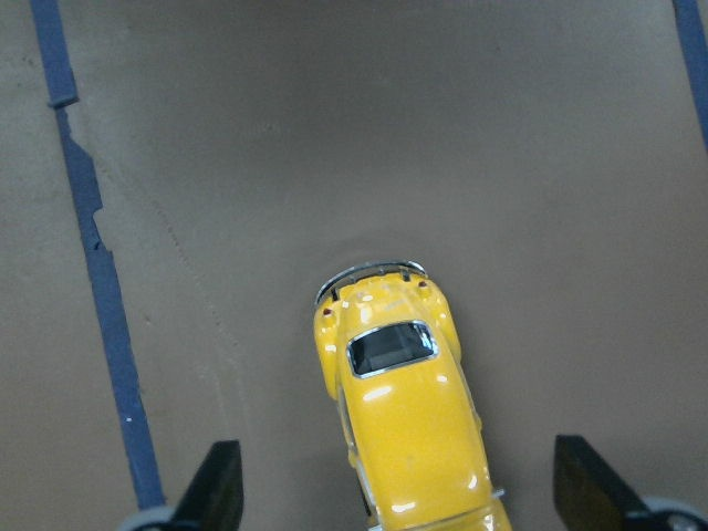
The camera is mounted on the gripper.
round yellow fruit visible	N
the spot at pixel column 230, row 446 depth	14.2 cm
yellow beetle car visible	Y
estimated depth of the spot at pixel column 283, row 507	19.1 cm
